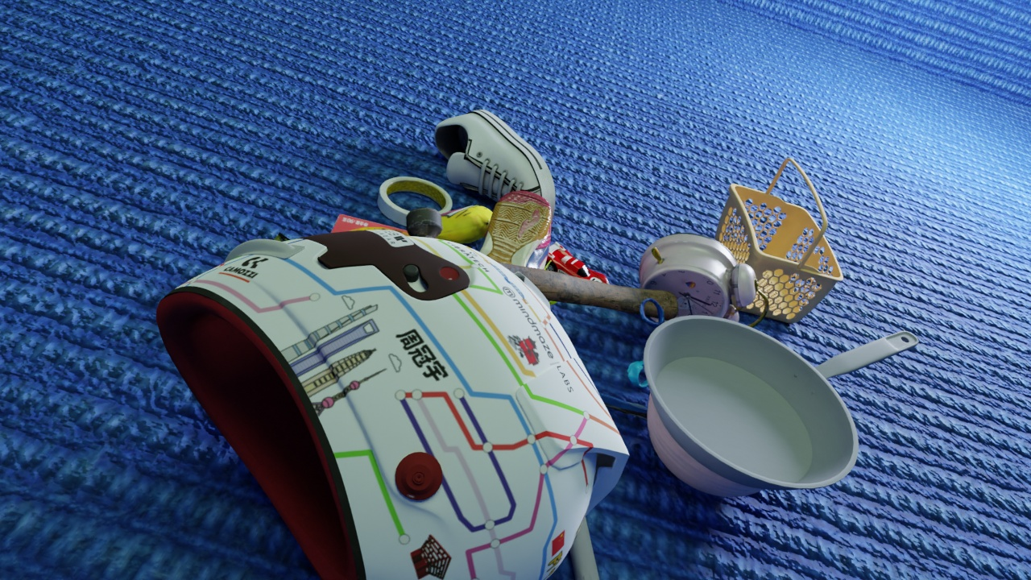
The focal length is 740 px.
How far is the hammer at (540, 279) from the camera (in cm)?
75.5
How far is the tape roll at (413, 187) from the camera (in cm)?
94.3
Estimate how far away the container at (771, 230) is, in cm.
98.4
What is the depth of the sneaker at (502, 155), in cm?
100.0
